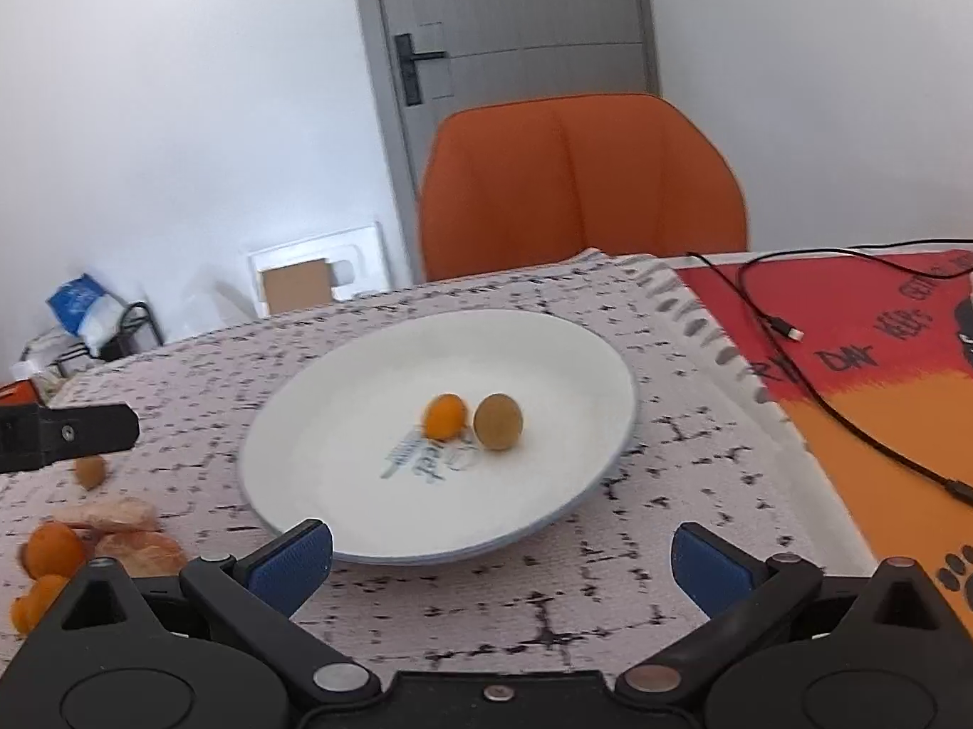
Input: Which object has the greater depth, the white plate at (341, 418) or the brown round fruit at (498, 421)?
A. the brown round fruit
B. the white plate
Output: B
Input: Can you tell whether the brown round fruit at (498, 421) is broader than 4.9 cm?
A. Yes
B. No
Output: B
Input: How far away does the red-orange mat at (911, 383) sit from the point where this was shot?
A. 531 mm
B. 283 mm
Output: B
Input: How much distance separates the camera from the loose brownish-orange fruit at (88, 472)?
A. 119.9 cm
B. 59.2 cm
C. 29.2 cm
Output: C
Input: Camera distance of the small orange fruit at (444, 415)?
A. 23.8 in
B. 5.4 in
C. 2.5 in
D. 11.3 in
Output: D
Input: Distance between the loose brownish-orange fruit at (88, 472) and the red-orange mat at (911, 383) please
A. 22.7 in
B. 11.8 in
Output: A
